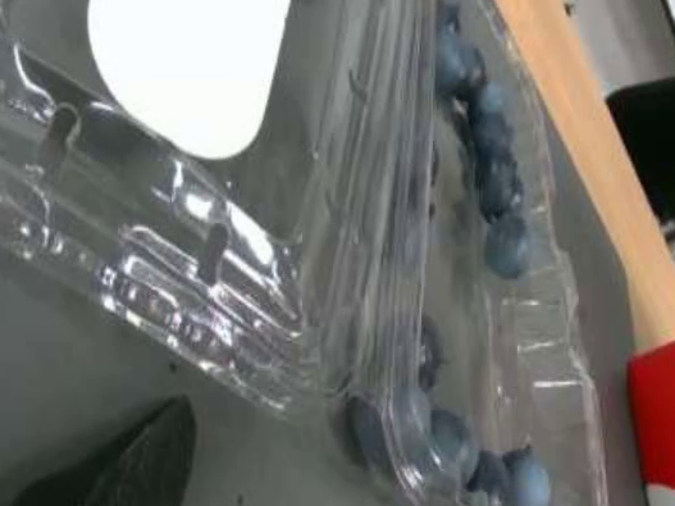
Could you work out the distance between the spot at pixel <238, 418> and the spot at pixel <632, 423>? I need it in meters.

approx. 0.33 m

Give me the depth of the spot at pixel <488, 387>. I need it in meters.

approx. 0.23 m

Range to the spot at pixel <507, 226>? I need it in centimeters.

approx. 24 cm

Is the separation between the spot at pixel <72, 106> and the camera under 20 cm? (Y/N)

Y

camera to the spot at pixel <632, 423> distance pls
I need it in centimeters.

approx. 38 cm

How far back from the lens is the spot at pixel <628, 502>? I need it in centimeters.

approx. 33 cm

